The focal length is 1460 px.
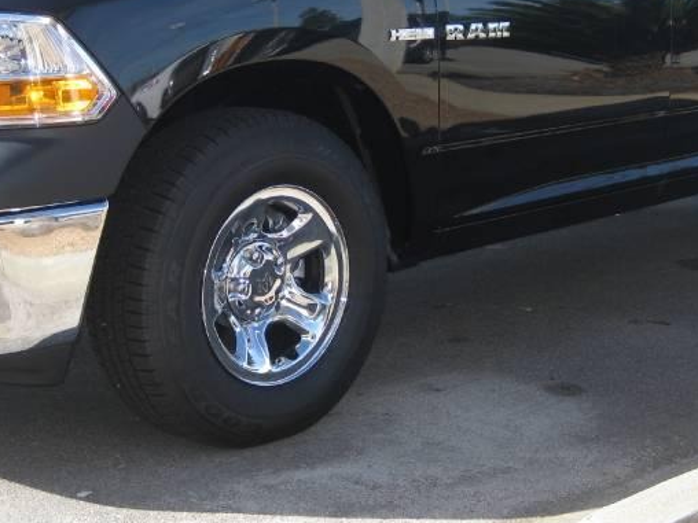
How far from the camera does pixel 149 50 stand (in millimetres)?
3298

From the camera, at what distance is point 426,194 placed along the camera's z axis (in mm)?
4123

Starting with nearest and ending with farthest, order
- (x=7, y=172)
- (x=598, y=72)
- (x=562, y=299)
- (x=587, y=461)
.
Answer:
1. (x=7, y=172)
2. (x=587, y=461)
3. (x=598, y=72)
4. (x=562, y=299)

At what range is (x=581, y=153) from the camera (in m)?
4.58

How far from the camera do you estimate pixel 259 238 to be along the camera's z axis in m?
3.70

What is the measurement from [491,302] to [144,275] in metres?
2.31

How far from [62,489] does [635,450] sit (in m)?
1.47

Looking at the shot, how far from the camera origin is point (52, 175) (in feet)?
10.4

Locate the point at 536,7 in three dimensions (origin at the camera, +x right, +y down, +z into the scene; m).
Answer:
(0.55, -0.75, 4.26)

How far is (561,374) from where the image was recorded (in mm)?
4541

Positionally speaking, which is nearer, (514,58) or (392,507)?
(392,507)

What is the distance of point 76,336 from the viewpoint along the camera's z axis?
3296 millimetres

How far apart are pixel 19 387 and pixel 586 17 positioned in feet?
6.65

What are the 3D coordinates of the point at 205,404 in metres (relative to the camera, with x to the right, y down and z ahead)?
(-0.35, 0.35, 3.54)

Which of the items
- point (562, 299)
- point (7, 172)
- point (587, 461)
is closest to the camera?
point (7, 172)

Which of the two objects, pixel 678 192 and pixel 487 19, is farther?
pixel 678 192

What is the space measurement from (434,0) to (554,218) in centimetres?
98

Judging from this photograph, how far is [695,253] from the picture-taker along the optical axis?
636 centimetres

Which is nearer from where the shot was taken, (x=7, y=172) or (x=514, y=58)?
(x=7, y=172)

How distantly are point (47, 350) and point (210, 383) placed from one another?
44 cm

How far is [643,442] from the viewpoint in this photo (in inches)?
154

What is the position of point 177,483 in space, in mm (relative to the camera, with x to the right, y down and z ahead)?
(-416, 540, 3565)

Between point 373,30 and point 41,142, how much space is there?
3.36 ft
